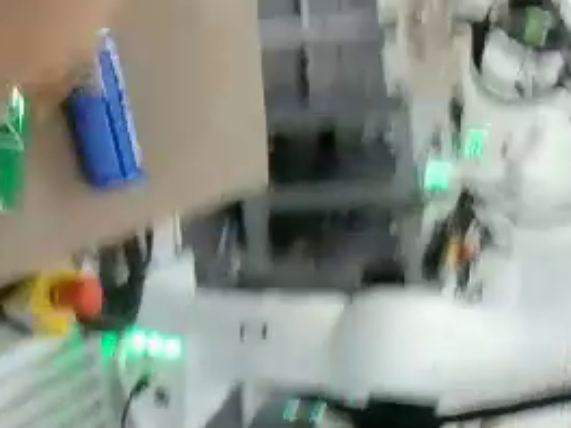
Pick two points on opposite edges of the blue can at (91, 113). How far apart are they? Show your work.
Actual size ≈ 5.7 cm
Opposite edges: (67, 119), (128, 105)
Size in pixels = √((128 − 67)² + (119 − 105)²) = 63 px
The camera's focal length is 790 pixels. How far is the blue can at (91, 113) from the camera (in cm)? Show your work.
Depth = focal length × actual size / size in pixels = 790 × 5.7 / 63 = 71.5 cm
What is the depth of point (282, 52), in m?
3.465
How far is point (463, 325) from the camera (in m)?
0.781
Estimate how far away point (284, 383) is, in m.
0.907
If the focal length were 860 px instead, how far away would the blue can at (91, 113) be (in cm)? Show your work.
Depth = focal length × actual size / size in pixels = 860 × 5.7 / 63 = 77.8 cm
